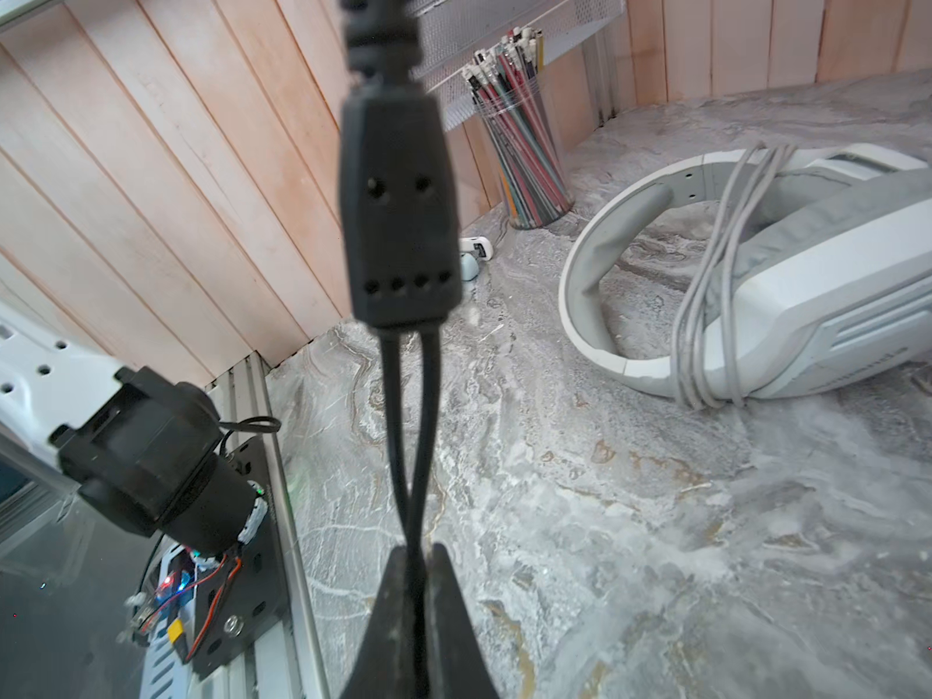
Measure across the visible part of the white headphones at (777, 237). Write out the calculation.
True size ≈ 13.9 cm
Endpoints: (767, 150), (797, 395)
Size in the image = √((797 - 767)² + (395 - 150)²) = 247 px
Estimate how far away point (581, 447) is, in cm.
25.5
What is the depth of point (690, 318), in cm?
20.0
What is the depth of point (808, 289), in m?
0.161
